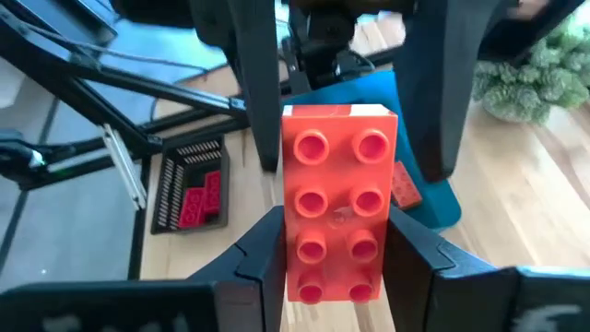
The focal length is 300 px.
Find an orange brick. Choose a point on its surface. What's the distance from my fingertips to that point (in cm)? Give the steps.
Where the fingertips would meet: at (330, 218), depth ≈ 10.9 cm
Orange brick: at (338, 136), depth ≈ 8.0 cm
Ahead = object depth − fingertip depth = 8.0 − 10.9 = -2.9 cm
Right of the fingertips ≈ -0.1 cm
Down from the fingertips ≈ -2.7 cm
Distance = √(ahead² + right² + down²) = √((-2.9)² + (-0.1)² + (-2.7)²) = 4.0 cm
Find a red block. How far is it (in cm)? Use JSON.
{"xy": [191, 213], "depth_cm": 46.5}
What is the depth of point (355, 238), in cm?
8.8
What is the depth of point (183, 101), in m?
0.475
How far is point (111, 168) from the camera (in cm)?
62.3
